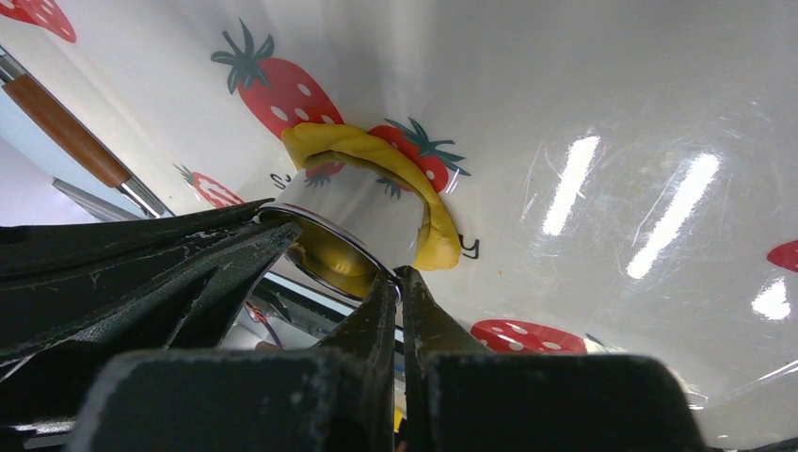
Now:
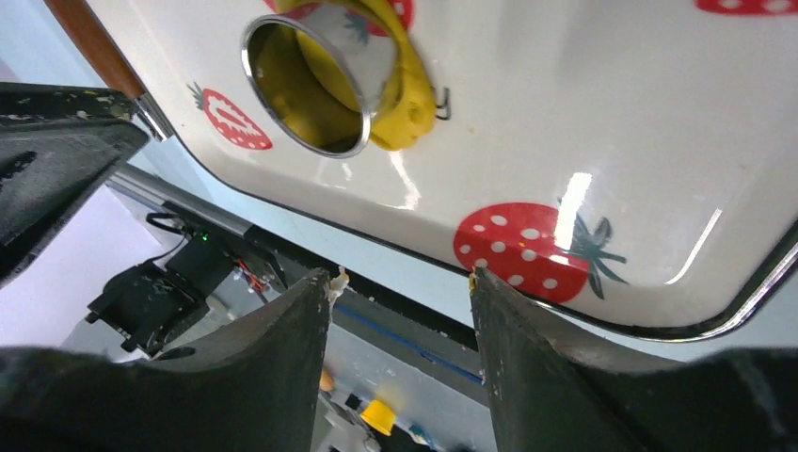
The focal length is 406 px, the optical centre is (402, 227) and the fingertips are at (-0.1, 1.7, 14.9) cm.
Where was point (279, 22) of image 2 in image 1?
[299, 215]
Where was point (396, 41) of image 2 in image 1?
[424, 201]
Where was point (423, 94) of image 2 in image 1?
[451, 244]
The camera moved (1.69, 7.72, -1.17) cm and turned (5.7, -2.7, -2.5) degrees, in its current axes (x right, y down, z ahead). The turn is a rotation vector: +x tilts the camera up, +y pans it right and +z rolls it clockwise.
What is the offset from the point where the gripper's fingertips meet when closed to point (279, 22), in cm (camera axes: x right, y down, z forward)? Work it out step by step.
Match in image 1: (299, 215)
Lens distortion: small
Corrected for the turn = (299, 215) rotated by (-5.7, 2.7, 2.5) degrees = (319, 251)
Parallax in y = 251 - 22 = 229 px
Pixels from centre = 251 - 227 = 24 px
Depth = (focal length × move down - pixels from centre × move ahead) / parallax = (406 × 7.72 - 24 × (-1.17)) / 229 = (3134.32 - (-28.08)) / 229 = 3162.4 / 229 = 13.8 cm
Right of the camera = (x - centre x) × depth / focal length = (279 - 402) × 13.8 / 406 = -4.2 cm
Down from the camera = (y - centre y) × depth / focal length = (22 - 227) × 13.8 / 406 = -7.0 cm
Offset = (right, down, depth) - fingertips = (-4.2, -7.0, 13.8) - (-0.1, 1.7, 14.9) = (-4.1, -8.7, -1.1) cm
If I closed now, would that point be between the fingertips? no
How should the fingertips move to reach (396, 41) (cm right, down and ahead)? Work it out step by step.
Match in image 1: (424, 201)
Lens distortion: small
Corrected for the turn = (424, 201) rotated by (-5.7, 2.7, 2.5) degrees = (443, 243)
Parallax in y = 243 - 41 = 202 px
Pixels from centre = 243 - 227 = 16 px
Depth = (focal length × move down - pixels from centre × move ahead) / parallax = (406 × 7.72 - 16 × (-1.17)) / 202 = (3134.32 - (-18.72)) / 202 = 3153.04 / 202 = 15.6 cm
Right of the camera = (x - centre x) × depth / focal length = (396 - 402) × 15.6 / 406 = -0.2 cm
Down from the camera = (y - centre y) × depth / focal length = (41 - 227) × 15.6 / 406 = -7.1 cm
Offset = (right, down, depth) - fingertips = (-0.2, -7.1, 15.6) - (-0.1, 1.7, 14.9) = (-0.1, -8.8, 0.7) cm
If I closed now, would that point be between the fingertips? no
